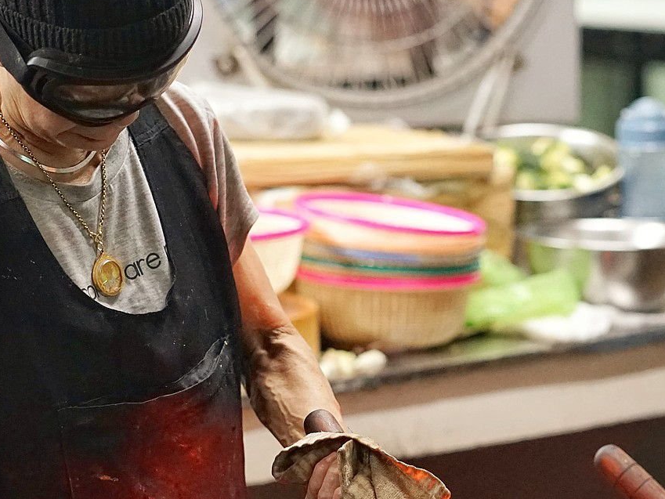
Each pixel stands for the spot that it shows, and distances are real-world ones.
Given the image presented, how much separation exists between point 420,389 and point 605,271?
47 cm

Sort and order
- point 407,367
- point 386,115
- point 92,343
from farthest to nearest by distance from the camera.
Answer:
point 386,115
point 407,367
point 92,343

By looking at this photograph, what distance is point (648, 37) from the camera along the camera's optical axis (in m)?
7.38

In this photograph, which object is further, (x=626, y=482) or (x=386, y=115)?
(x=386, y=115)

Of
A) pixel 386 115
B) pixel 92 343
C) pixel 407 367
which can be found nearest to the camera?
pixel 92 343

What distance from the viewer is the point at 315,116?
301cm

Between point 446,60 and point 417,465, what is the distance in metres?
0.79

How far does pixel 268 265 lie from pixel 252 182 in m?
0.29

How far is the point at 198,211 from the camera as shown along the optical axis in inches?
70.4

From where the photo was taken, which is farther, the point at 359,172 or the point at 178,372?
the point at 359,172

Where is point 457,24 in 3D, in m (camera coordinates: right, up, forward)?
(0.22, 0.40, 3.25)

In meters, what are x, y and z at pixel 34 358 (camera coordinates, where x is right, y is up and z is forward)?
(-0.27, -0.10, 1.66)

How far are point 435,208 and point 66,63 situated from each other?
1.44 m

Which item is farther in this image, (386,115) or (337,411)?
(386,115)

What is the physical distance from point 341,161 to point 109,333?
4.29 ft

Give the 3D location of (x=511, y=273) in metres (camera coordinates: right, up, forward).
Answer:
(0.30, -0.04, 3.04)

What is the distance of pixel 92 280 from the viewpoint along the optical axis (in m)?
1.68

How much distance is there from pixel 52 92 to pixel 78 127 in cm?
7

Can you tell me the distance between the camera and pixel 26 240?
1639 millimetres

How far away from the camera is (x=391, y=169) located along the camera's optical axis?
3.00m

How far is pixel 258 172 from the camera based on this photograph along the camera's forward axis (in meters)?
2.90

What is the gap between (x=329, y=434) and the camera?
1715 mm

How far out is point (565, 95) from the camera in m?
3.38
